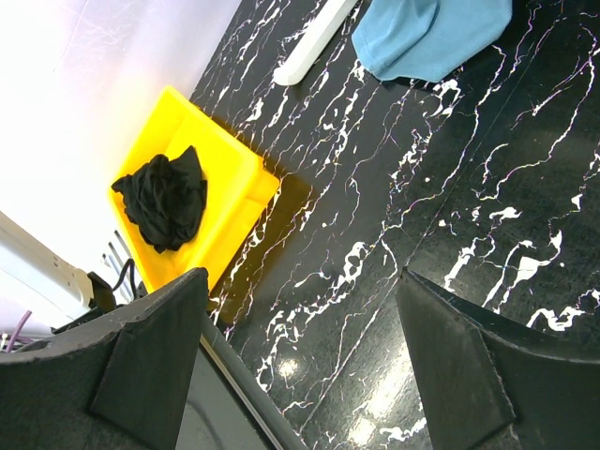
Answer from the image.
the surface at (87, 397) depth	6.8 centimeters.
the surface at (475, 293) distance to camera	30.2 centimeters.
depth reading for the surface at (571, 137)	28.9 centimeters.
deeper object, the surface at (245, 30) vs the surface at (529, 101)	The surface at (245, 30).
estimated depth of the surface at (57, 130)	63.9 centimeters.
measured depth of the surface at (209, 295)	52.1 centimeters.
